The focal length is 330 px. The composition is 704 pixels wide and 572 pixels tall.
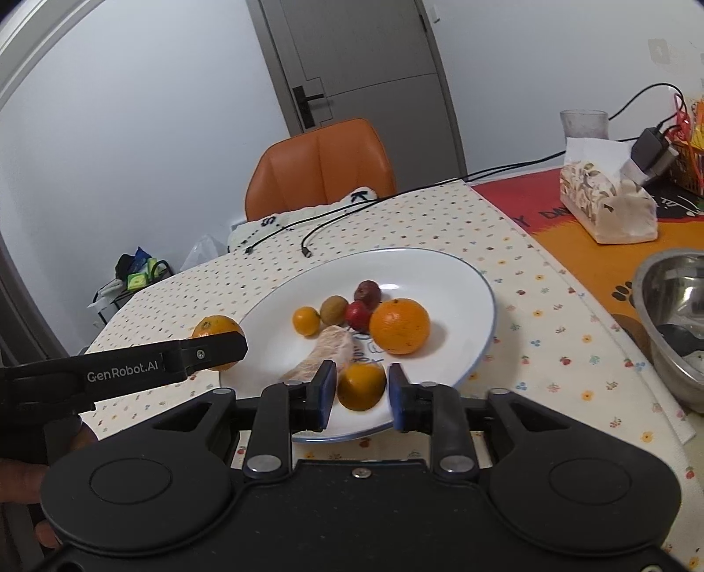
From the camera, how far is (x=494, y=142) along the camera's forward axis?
126.6cm

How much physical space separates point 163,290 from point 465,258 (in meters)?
0.53

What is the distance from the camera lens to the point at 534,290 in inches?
9.90

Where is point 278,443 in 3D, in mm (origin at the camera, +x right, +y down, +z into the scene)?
(-18, 33, 63)

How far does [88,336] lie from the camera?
6.534 ft

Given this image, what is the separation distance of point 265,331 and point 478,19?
1.35 m

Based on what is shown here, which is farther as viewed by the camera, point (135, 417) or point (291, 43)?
point (291, 43)

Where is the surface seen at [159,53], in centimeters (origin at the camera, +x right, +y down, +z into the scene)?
(-112.2, -131.3, 118.9)

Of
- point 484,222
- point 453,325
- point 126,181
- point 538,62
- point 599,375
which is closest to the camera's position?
point 599,375

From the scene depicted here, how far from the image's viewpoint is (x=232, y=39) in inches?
49.06

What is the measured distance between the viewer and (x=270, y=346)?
271mm

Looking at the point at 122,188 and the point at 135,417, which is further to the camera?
the point at 122,188

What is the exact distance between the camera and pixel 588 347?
18.2 cm

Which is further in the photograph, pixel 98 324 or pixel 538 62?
pixel 98 324

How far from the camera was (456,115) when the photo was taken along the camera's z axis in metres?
1.55

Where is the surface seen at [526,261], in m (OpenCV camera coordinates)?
(0.158, -0.028, 0.288)

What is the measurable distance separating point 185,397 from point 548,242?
1.322 feet

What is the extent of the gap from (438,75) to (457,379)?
70.97 inches

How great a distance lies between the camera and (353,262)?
316 mm

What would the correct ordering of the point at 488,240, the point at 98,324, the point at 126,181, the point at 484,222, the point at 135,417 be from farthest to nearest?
the point at 98,324
the point at 126,181
the point at 484,222
the point at 488,240
the point at 135,417

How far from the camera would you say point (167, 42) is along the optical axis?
116.7 cm

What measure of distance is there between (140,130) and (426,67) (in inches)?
64.37

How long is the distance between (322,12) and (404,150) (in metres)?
0.91
